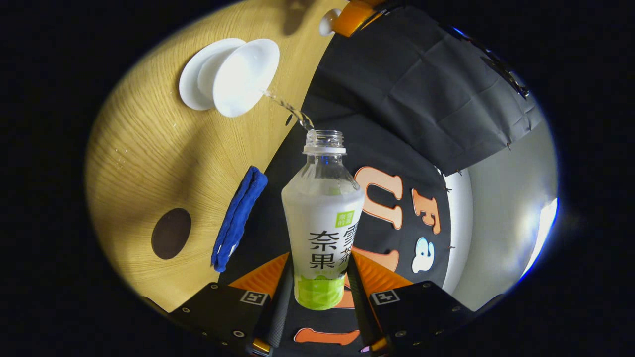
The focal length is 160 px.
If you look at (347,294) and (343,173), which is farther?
(347,294)

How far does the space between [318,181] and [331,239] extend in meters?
0.039

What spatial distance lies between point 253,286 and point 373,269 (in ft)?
0.276

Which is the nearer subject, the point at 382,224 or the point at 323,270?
the point at 323,270

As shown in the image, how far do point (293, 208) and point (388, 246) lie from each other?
598 millimetres

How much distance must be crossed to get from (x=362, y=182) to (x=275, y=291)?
596mm

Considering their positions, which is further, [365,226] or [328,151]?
[365,226]

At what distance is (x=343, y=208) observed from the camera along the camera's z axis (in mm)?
82

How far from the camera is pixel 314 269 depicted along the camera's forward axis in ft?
0.314

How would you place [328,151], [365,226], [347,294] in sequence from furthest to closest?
[365,226], [347,294], [328,151]

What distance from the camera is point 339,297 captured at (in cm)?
11.3

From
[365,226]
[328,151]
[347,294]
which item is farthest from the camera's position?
[365,226]

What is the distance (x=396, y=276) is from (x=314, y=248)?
63 millimetres

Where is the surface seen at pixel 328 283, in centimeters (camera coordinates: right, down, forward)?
(0.8, 9.0, 10.0)

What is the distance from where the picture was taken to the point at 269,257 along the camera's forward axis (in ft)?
1.379

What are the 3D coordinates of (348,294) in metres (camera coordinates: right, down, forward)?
(0.098, 0.419, 0.392)

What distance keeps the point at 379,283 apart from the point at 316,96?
0.907 metres

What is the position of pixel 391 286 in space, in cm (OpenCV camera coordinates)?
(4.5, 7.3, 6.9)

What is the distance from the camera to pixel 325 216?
0.269ft

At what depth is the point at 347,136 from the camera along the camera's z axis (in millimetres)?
697

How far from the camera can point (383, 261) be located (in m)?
0.494

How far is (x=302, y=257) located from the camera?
0.096 m

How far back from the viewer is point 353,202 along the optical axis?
84mm
